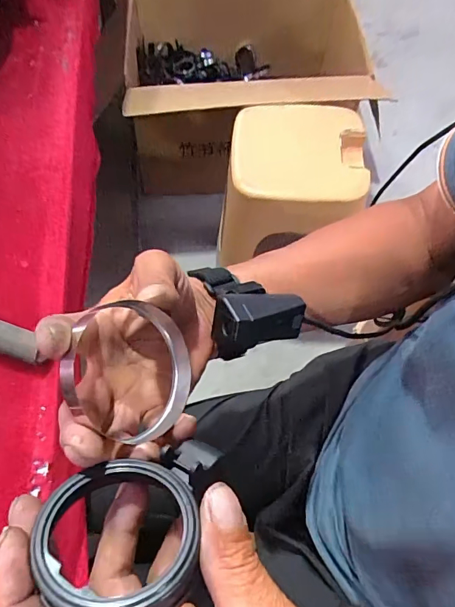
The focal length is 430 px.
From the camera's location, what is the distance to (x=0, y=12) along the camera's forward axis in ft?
2.15

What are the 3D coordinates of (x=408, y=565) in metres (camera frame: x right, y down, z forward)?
(0.127, 0.185, 0.282)

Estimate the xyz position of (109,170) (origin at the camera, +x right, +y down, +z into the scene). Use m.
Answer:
(-0.353, -0.376, 1.338)

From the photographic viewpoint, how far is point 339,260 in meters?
0.38

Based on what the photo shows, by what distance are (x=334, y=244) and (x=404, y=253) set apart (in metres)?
0.06

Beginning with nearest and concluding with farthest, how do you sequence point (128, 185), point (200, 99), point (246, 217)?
point (246, 217) < point (200, 99) < point (128, 185)

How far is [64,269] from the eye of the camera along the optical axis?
18.76 inches

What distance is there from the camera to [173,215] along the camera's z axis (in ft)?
4.93

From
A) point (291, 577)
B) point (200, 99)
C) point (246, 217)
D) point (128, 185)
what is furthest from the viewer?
point (128, 185)

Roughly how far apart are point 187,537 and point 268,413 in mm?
321

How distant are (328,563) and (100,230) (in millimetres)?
1282

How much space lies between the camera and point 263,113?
41.48 inches

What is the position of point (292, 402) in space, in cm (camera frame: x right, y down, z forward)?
(7.4, 11.7, 48.5)

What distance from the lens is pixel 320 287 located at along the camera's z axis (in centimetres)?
37.3

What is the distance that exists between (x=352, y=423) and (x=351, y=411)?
18mm

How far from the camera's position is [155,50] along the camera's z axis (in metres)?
1.37

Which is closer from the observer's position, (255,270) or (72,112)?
(255,270)

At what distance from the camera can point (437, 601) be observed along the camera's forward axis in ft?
0.84

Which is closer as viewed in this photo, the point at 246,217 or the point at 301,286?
the point at 301,286

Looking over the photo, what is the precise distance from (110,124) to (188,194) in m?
0.33

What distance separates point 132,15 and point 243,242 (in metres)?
0.73

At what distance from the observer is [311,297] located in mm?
371

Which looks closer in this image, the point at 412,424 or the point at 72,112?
the point at 412,424
